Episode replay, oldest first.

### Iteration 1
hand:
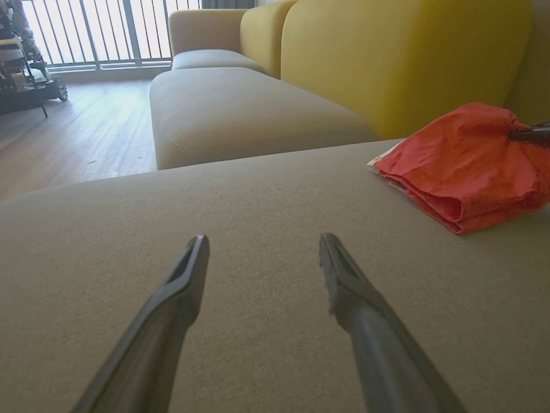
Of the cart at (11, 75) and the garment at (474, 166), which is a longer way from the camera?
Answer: the cart

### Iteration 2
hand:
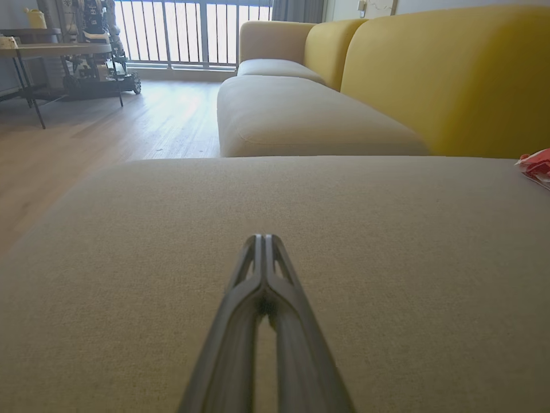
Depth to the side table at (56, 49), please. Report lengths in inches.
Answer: 67.8 inches
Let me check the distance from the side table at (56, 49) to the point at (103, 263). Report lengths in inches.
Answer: 86.2 inches
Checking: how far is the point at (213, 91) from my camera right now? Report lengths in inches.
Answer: 122.4 inches
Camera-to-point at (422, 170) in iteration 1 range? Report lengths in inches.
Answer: 12.8 inches
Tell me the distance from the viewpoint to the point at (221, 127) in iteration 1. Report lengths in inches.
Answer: 26.5 inches
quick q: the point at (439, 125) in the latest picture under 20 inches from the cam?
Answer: nope
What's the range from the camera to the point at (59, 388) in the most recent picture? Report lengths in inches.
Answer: 6.7 inches
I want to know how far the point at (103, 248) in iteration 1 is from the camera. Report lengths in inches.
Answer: 10.3 inches
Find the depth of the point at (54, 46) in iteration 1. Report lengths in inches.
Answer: 123.7 inches
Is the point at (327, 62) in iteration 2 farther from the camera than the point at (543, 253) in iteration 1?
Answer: yep
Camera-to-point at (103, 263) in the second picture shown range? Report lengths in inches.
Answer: 10.3 inches
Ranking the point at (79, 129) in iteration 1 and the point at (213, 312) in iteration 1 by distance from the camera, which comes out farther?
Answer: the point at (79, 129) in iteration 1
